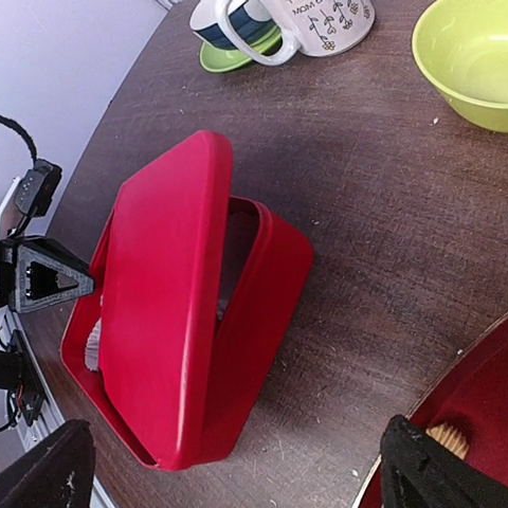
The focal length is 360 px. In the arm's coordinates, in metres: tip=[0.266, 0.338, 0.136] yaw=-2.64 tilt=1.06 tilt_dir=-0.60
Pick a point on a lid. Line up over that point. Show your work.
Lid: pixel (168, 219)
Going straight down, the gripper lands at: (374, 423)
Gap right in the image ≈ -0.061 m
Gap up in the image ≈ 0.110 m
Image right, in the arm's axes = (cos(yaw), sin(yaw)) = (cos(-2.64), sin(-2.64)) = (-0.877, -0.481)
Image up, in the arm's axes = (-sin(yaw), cos(yaw)) = (0.481, -0.877)
Move = gap right · image right + gap up · image up = -0.061 · (-0.877, -0.481) + 0.110 · (0.481, -0.877) = (0.106, -0.067) m
Goal = tip + move = (0.266, 0.338) + (0.106, -0.067) = (0.372, 0.271) m
Distance to move = √(0.106² + (-0.067)²) = 0.125 m
Lined up to begin with (within 0.02 m)? 0.125 ≥ 0.02, so no
